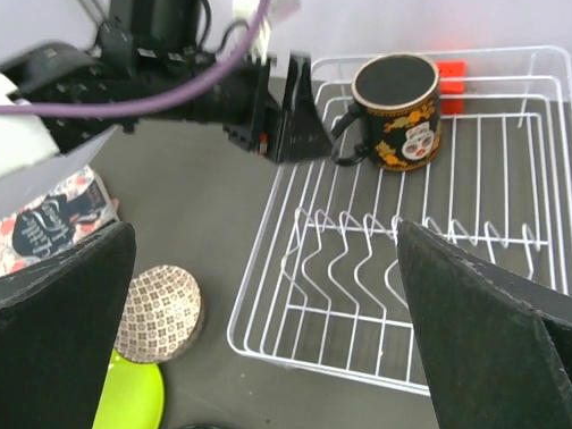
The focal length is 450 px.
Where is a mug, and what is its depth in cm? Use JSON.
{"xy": [396, 107], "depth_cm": 49.9}
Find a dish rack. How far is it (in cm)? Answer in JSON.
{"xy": [320, 305], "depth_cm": 51.9}
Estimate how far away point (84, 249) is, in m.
0.113
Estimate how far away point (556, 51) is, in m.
0.556
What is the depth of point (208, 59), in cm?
39.1
